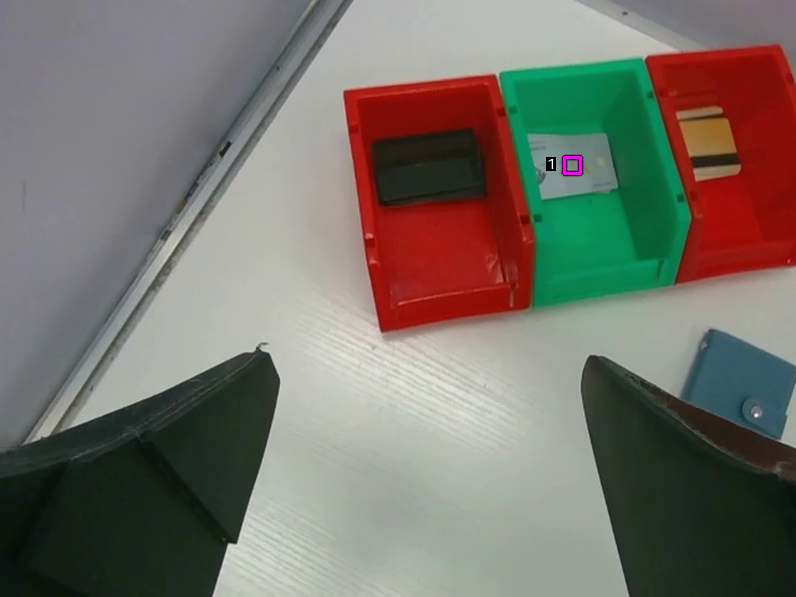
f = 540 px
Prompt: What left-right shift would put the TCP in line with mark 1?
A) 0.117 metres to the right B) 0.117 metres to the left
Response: A

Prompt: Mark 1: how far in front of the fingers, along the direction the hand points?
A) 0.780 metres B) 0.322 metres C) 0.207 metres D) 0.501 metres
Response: B

